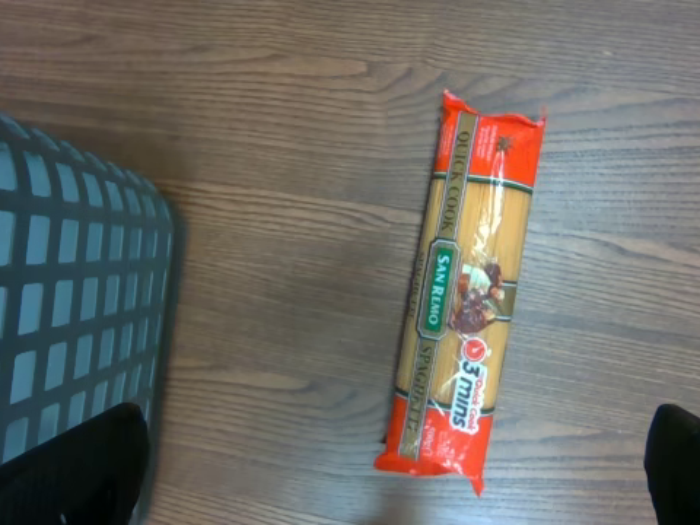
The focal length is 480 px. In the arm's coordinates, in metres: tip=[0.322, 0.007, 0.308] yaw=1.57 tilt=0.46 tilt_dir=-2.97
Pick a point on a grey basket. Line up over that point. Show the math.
Grey basket: at (48, 225)
Going straight down, the gripper lands at: (419, 306)
Gap right in the picture ≈ -0.191 m
Gap up in the picture ≈ 0.053 m
Picture right, in the arm's axes = (cos(yaw), sin(yaw)) = (cos(1.57), sin(1.57)) = (0.001, 1.000)
Picture up, in the arm's axes = (-sin(yaw), cos(yaw)) = (-1.000, 0.001)
Move = gap right × picture right + gap up × picture up = -0.191 × (0.001, 1.000) + 0.053 × (-1.000, 0.001) = (-0.053, -0.191) m
New position = tip + move = (0.322, 0.007) + (-0.053, -0.191) = (0.269, -0.184) m
Distance to move = √((-0.053)² + (-0.191)²) = 0.198 m
Lined up before moving (within 0.02 m)? 0.198 ≥ 0.02, so no
